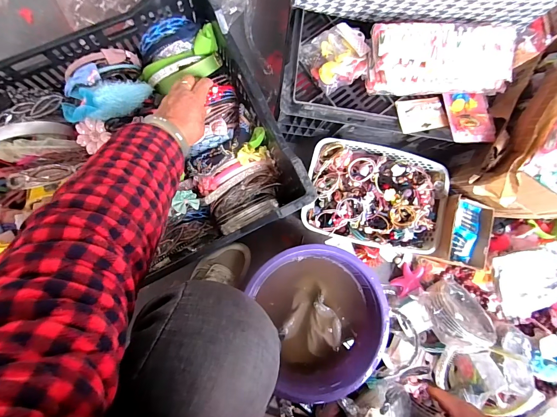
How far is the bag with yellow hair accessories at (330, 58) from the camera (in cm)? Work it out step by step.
Endpoints: (307, 72), (364, 35)
True span ≈ 11.4 cm
Span in pixels = √((364 − 307)² + (72 − 35)²) = 68 px
Focal length ≈ 310 px
Distance from the camera = focal length × true span ÷ span in pixels = 310 × 11.4 ÷ 68 = 52.0 cm
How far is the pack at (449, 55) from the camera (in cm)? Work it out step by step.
Endpoints: (369, 58), (513, 58)
True span ≈ 23.5 cm
Span in pixels = 513 − 369 = 144 px
Distance from the camera = focal length × true span ÷ span in pixels = 310 × 23.5 ÷ 144 = 50.6 cm
